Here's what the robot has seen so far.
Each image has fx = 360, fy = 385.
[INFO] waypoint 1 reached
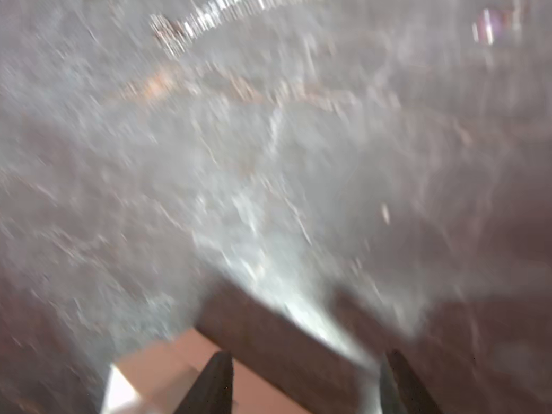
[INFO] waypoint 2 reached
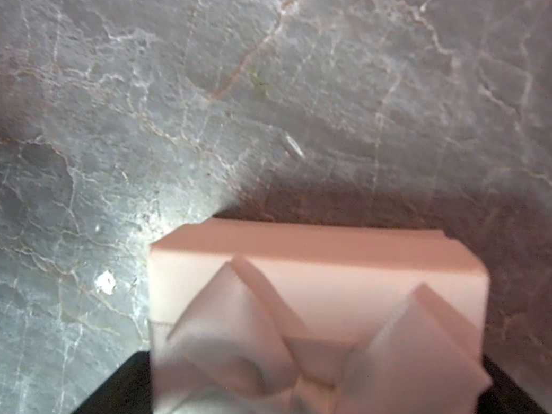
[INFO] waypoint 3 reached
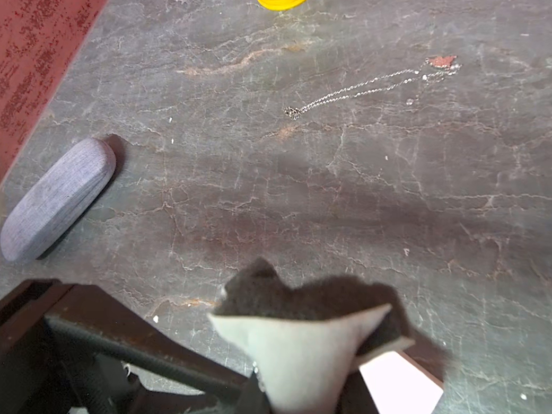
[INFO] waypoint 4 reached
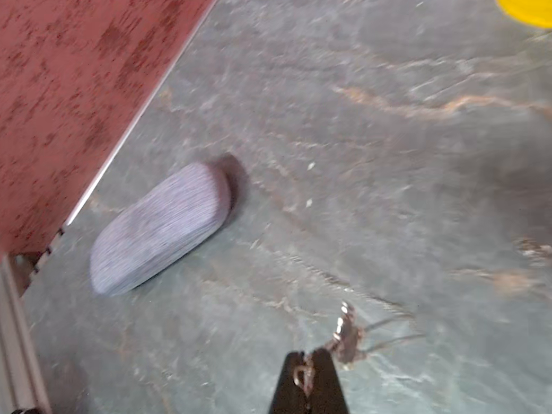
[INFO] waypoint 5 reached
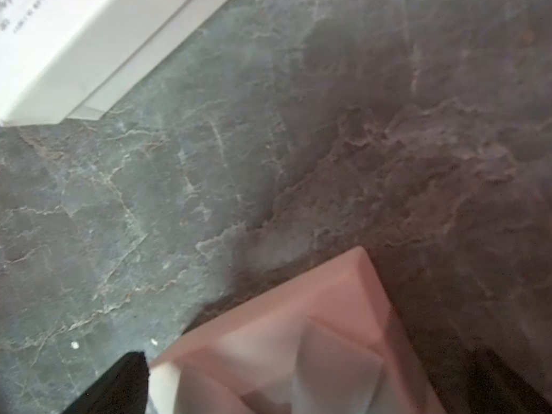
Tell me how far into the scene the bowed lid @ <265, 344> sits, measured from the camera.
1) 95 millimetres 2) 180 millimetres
1
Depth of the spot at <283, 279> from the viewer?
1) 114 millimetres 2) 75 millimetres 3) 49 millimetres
1
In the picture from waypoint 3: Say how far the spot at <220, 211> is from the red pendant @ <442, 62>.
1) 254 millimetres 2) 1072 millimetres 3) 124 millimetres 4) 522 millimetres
1
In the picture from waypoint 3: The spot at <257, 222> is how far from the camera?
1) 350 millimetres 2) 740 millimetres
1
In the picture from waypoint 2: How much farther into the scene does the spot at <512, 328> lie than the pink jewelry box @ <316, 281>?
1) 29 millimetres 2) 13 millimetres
1
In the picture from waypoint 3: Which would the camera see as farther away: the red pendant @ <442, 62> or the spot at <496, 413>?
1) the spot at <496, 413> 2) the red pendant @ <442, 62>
2
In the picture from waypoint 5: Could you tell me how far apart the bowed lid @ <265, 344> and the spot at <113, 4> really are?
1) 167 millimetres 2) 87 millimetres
2
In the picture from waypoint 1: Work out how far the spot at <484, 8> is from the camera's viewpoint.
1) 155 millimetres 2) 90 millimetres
2
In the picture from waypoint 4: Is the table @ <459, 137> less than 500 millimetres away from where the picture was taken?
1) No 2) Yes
2
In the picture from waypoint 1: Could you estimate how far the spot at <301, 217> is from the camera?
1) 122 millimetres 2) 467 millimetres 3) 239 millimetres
1
